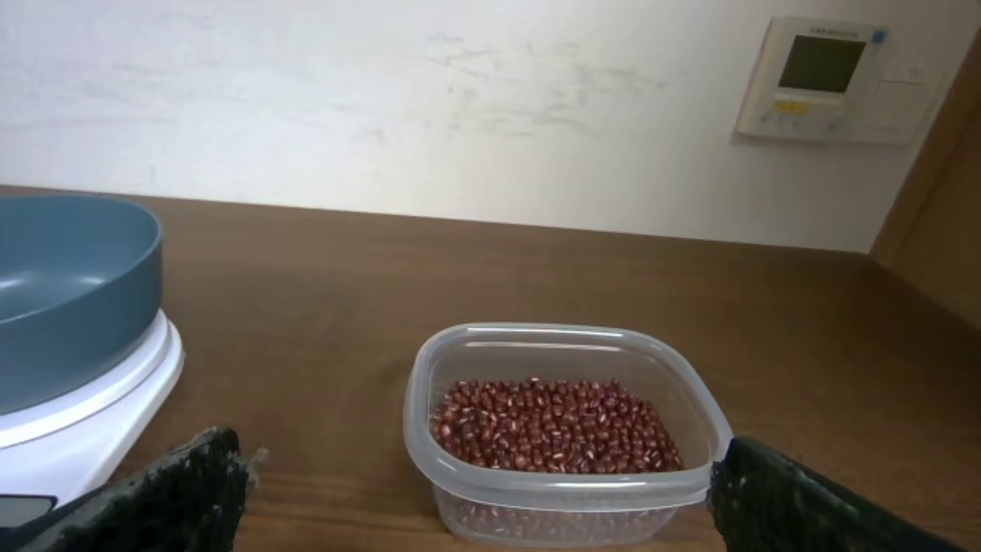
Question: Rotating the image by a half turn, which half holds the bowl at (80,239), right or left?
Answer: right

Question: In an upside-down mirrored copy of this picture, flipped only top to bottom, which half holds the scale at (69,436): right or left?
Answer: left

